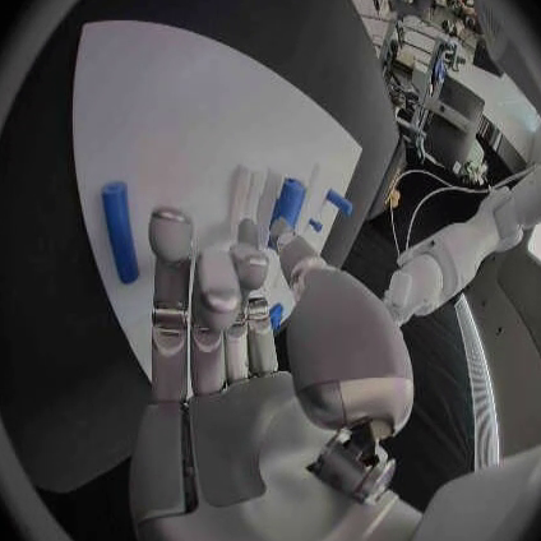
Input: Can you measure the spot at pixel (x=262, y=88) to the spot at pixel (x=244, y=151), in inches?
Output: 1.6 in
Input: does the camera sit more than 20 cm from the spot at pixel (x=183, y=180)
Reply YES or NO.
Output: NO
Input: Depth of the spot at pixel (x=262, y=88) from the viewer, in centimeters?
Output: 9.9 cm
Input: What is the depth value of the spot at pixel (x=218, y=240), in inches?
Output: 5.9 in
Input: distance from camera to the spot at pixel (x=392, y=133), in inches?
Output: 14.6 in
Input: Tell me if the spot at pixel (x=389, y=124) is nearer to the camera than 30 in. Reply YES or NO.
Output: YES
